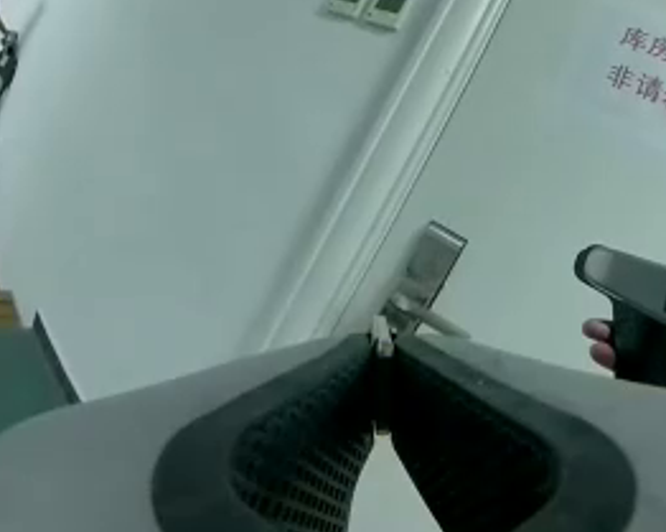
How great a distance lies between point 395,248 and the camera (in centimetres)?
67.1

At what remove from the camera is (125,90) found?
1148 millimetres

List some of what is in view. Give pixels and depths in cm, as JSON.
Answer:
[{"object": "lock", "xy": [430, 266], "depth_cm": 63.4}]

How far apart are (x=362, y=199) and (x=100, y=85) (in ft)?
4.046

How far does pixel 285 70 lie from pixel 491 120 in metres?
0.482

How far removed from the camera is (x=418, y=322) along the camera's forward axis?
0.645 meters

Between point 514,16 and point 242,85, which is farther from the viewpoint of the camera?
point 242,85

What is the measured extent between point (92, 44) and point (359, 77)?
1.390 meters

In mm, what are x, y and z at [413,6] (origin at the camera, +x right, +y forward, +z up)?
(152, 625, 503)

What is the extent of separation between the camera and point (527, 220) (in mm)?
558

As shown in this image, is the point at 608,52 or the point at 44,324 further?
the point at 44,324

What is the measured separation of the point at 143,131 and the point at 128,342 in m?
0.613

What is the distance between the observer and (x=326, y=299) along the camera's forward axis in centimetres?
72.7

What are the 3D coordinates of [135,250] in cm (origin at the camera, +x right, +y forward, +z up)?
(-55.5, 106.0, 2.3)

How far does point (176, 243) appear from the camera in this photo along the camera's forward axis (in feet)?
3.159

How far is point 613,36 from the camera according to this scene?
17.90 inches

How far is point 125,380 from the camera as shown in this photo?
1083mm

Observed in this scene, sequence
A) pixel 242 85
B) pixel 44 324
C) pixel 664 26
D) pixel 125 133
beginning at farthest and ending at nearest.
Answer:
pixel 44 324 → pixel 125 133 → pixel 242 85 → pixel 664 26
